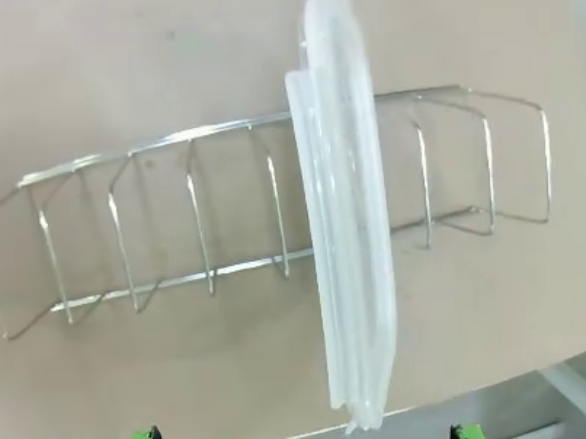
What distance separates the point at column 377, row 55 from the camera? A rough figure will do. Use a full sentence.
The point at column 377, row 55 is at a depth of 33 cm.
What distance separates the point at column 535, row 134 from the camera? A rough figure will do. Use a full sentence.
The point at column 535, row 134 is at a depth of 36 cm.
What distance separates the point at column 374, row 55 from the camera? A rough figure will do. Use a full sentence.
The point at column 374, row 55 is at a depth of 33 cm.
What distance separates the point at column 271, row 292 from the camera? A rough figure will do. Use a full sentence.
The point at column 271, row 292 is at a depth of 35 cm.
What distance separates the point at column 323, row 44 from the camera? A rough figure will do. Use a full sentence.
The point at column 323, row 44 is at a depth of 18 cm.
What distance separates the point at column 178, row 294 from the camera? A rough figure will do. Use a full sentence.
The point at column 178, row 294 is at a depth of 34 cm.
